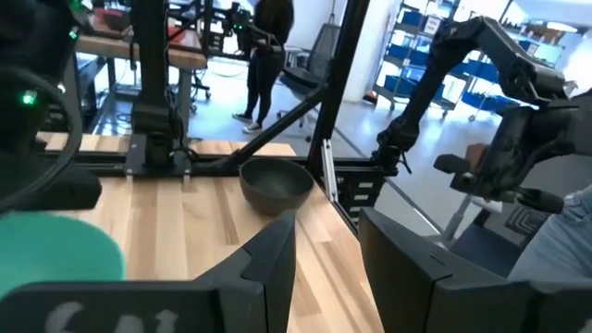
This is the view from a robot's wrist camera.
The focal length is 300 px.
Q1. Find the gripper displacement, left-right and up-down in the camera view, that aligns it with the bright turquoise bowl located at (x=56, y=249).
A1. 8.1 inches left, 3.4 inches down

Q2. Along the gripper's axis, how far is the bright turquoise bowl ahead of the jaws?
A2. roughly 4.1 inches

